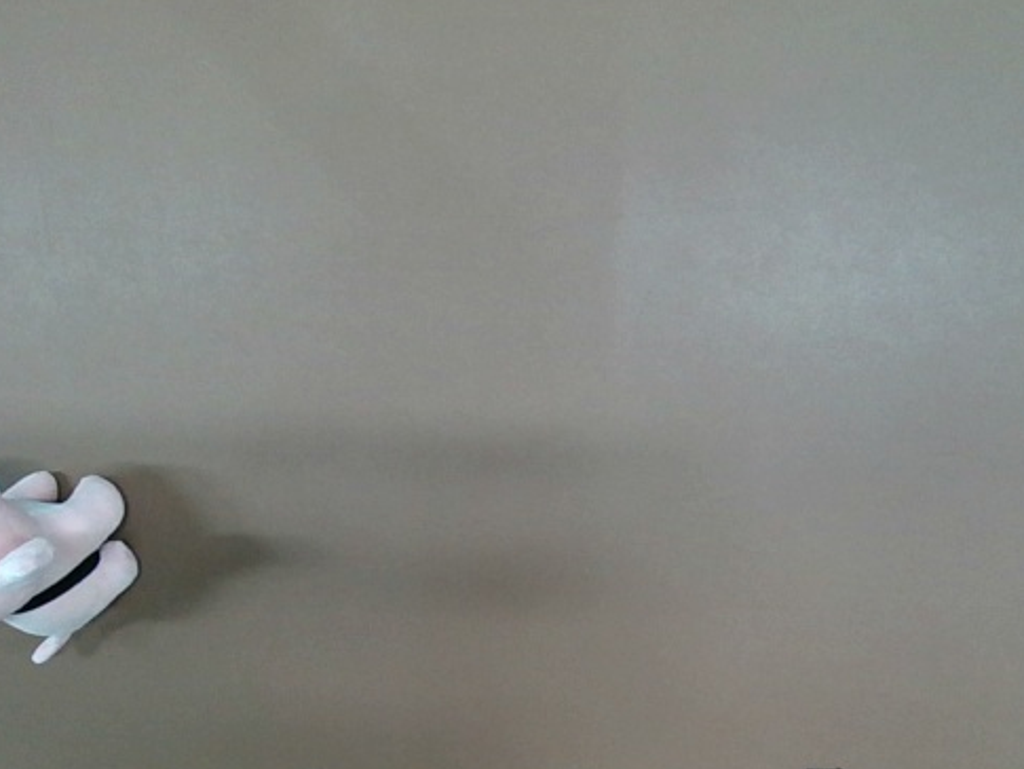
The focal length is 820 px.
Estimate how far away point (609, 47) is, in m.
0.551
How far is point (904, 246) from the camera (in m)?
0.561
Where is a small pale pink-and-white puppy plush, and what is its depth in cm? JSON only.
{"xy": [30, 558], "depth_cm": 50.2}
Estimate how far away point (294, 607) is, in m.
0.633
